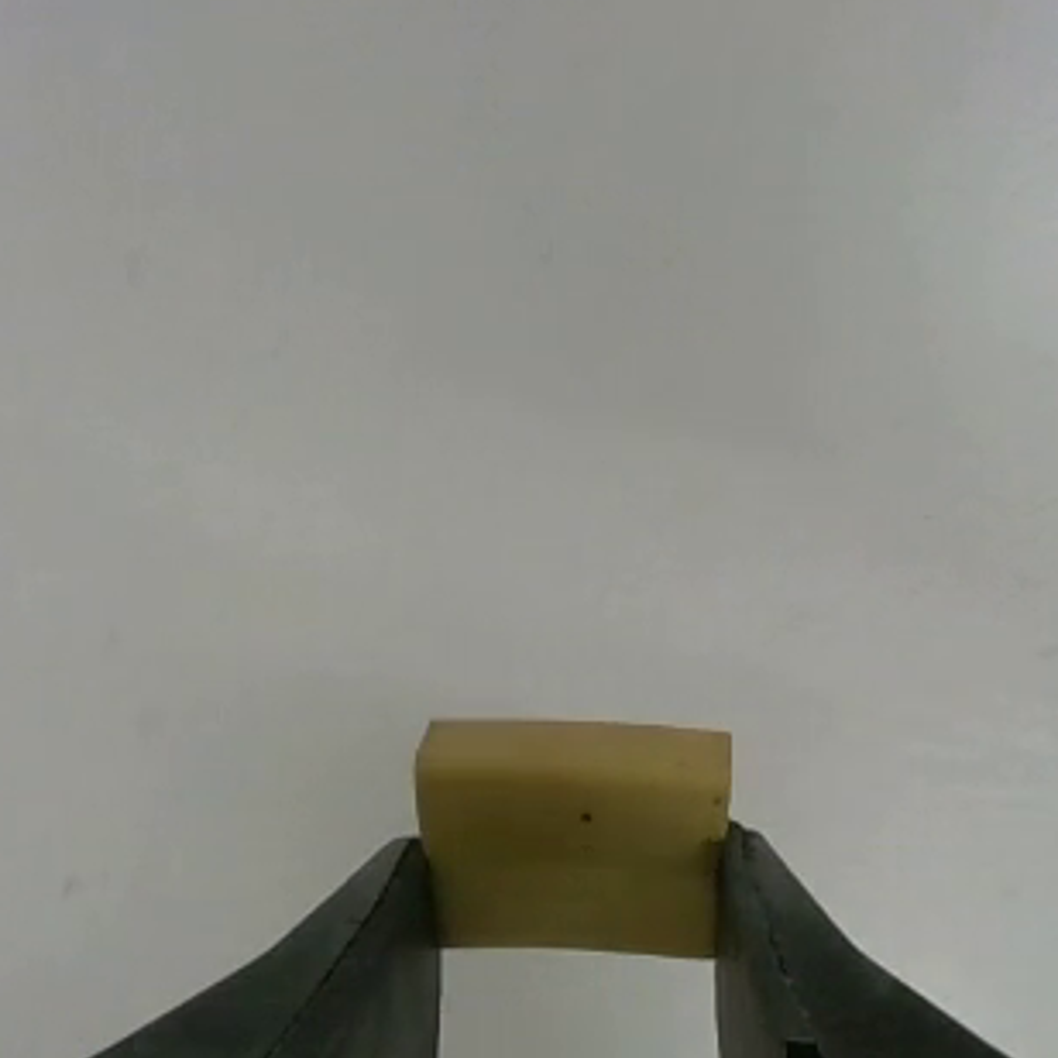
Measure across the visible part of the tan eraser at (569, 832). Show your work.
Real size ≈ 2.6 cm
Edge pixels: (564, 948), (574, 721)
Size in pixels = √((574 - 564)² + (948 - 721)²) = 227 px
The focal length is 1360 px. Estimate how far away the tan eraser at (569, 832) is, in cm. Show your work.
Depth = focal length · real size / size in pixels = 1360 · 2.6 / 227 = 15.6 cm
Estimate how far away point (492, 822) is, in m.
0.149
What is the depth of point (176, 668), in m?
0.313
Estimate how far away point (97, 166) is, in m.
0.297
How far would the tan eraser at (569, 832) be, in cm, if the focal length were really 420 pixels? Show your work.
Depth = focal length · real size / size in pixels = 420 · 2.6 / 227 = 4.8 cm
